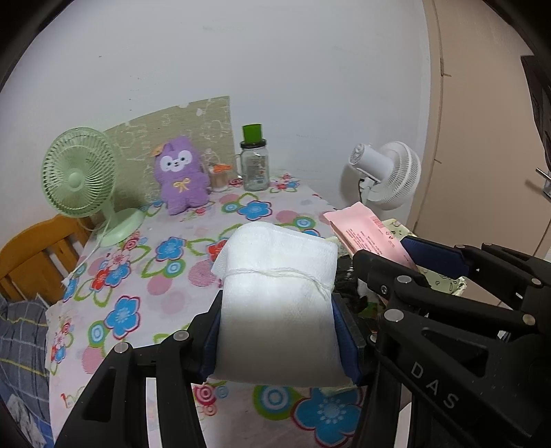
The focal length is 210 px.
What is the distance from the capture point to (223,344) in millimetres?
83

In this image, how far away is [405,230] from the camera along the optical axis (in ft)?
0.87

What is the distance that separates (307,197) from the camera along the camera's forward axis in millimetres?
548

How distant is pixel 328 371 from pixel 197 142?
0.67 meters

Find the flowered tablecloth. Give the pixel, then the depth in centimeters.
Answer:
(165, 261), 38.4 centimeters

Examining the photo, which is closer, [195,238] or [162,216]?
[195,238]

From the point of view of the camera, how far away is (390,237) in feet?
0.45

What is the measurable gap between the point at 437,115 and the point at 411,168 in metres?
0.58

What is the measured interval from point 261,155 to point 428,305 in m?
0.55

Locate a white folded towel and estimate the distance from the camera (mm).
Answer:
[279, 296], 97 mm

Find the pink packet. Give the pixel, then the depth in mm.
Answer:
(364, 234), 141 mm

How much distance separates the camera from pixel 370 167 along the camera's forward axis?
26.76 inches

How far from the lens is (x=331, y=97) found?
0.64 meters

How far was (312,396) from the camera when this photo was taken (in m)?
0.19

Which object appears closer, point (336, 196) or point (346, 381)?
point (346, 381)

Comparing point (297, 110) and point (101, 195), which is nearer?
point (101, 195)

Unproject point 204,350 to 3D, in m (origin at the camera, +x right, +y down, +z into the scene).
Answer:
(-0.028, 0.041, 0.069)

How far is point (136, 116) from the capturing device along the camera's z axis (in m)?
0.44

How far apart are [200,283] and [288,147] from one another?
0.57m

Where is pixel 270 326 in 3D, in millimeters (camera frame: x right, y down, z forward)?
(-3, 38, 89)
